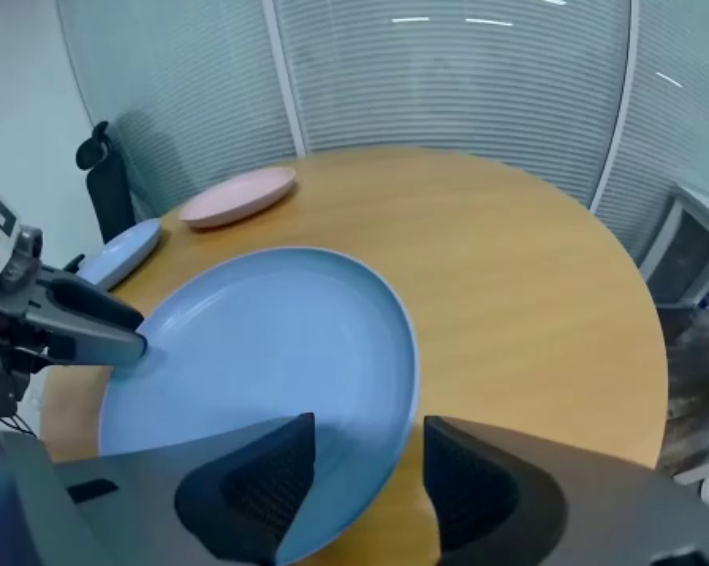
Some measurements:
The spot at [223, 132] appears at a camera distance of 87 cm.
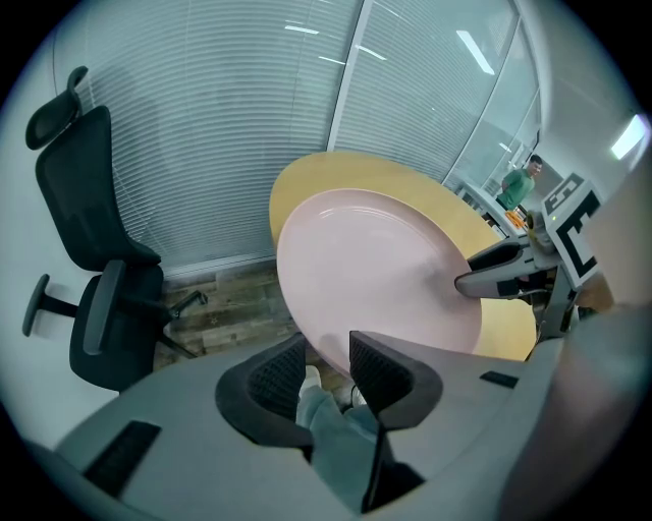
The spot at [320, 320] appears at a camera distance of 13 cm.
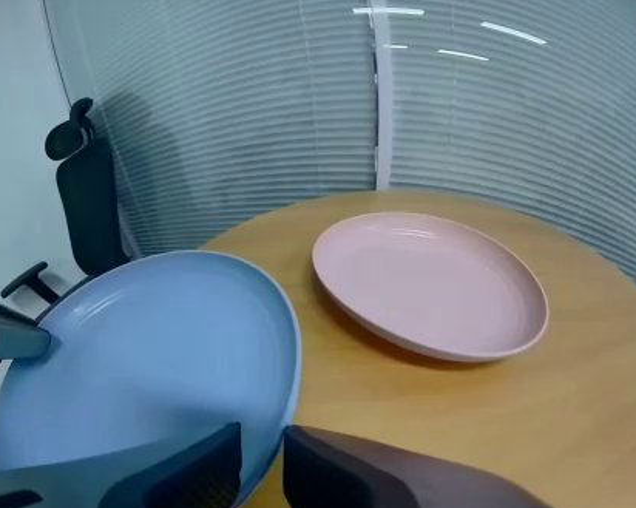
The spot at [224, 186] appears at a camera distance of 81 cm.
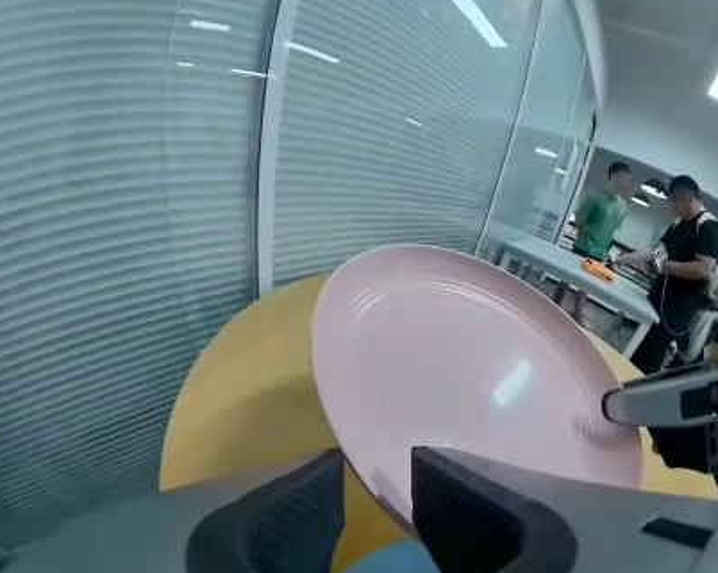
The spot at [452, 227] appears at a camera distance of 127 cm.
